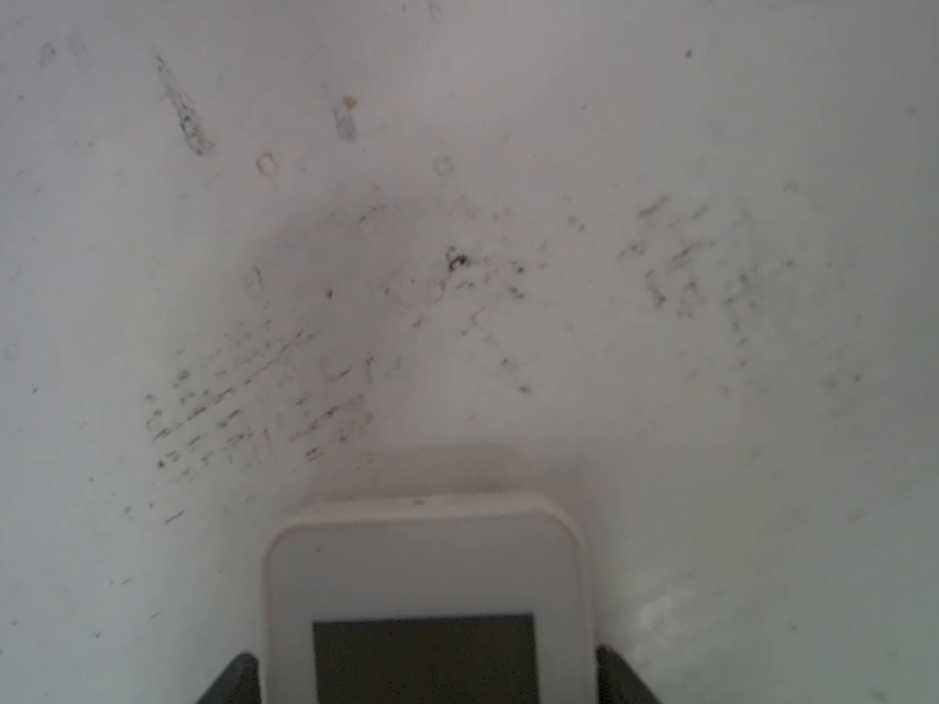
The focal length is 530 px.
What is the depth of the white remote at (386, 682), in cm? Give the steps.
Physical span: about 5.5 cm
Edges: (262, 690), (597, 670)
Span in pixels = sqrt((597 - 262)^2 + (690 - 670)^2) = 336 px
Depth = focal length * physical span / span in pixels = 530 * 5.5 / 336 = 8.7 cm
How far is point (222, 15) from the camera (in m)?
0.101
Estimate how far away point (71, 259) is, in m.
0.104
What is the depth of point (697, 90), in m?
0.094
